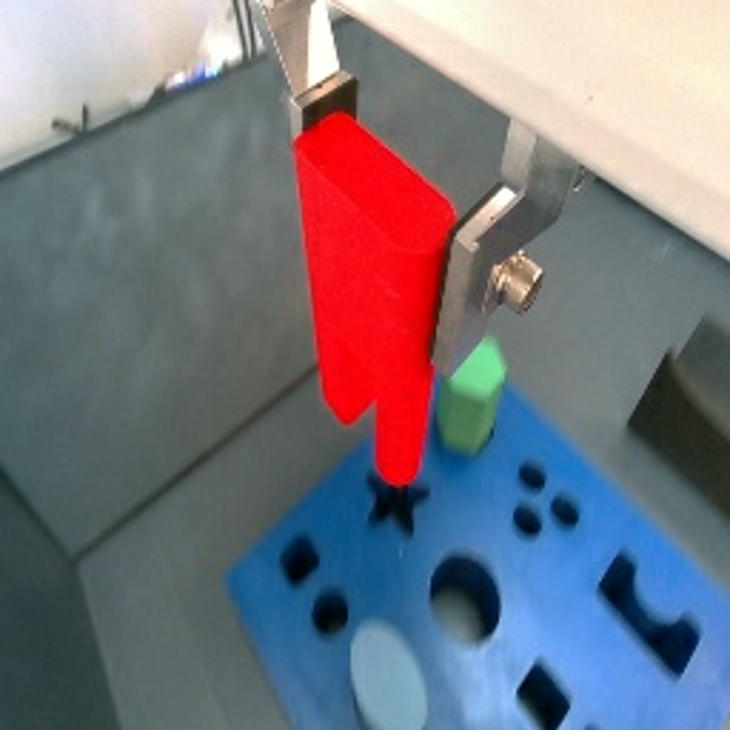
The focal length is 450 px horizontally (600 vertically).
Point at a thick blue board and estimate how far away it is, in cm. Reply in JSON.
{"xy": [605, 668], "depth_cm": 24.9}
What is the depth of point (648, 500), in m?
0.349
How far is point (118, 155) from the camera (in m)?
0.349
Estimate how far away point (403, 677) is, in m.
0.207
